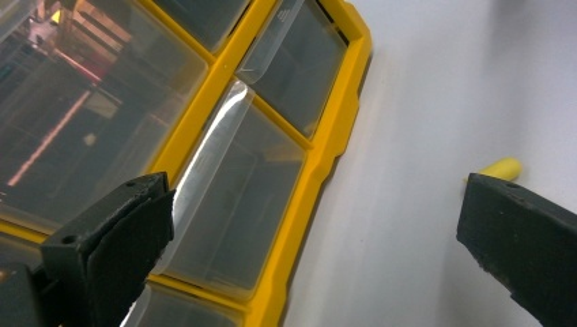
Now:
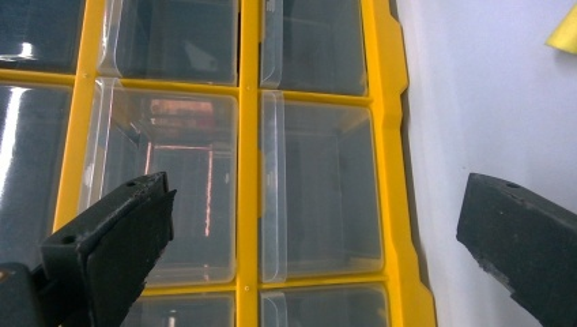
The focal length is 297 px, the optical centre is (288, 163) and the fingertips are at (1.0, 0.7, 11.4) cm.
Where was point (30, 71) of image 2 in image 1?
out of view
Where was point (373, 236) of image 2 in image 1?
[253, 266]
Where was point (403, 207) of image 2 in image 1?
[293, 251]
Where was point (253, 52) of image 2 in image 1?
[246, 40]
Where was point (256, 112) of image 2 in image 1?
[220, 92]
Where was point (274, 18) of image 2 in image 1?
[281, 27]
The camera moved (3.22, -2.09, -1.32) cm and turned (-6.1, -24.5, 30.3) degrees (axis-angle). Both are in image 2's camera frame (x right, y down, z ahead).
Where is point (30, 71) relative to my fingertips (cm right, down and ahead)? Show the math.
In image 1: out of view, so can't triangulate
Depth ≈ 17.1 cm
Right of the camera ≈ -15.1 cm
Down from the camera ≈ -5.4 cm
From the fingertips = (right, down, depth) − fingertips = (-15.1, -5.4, 17.1) − (1.0, 0.7, 11.4) = (-16.1, -6.1, 5.7) cm
Would closing now pinch that exact spot? no
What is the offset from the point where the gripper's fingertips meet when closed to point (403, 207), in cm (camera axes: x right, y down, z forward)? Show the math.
In image 1: (293, 251)
Lens distortion: small
Corrected for the turn = (293, 251) rotated by (6.1, 24.5, -30.3) degrees = (464, 176)
Shift in x = 464 − 403 = 61 px
Pixels from centre = 464 − 288 = 176 px
Depth = (focal length × move right − pixels from centre × move ahead) / shift = (297 × 3.22 − 176 × (-1.32)) / 61 = (956.34 − (-232.32)) / 61 = 1188.66 / 61 = 19.5 cm
Right of the camera = (x − centre x) × depth / focal length = (403 − 288) × 19.5 / 297 = 7.6 cm
Down from the camera = (y − centre y) × depth / focal length = (207 − 163) × 19.5 / 297 = 2.9 cm
From the fingertips = (right, down, depth) − fingertips = (7.6, 2.9, 19.5) − (1.0, 0.7, 11.4) = (6.6, 2.2, 8.1) cm
Would closing now pinch that exact spot? no
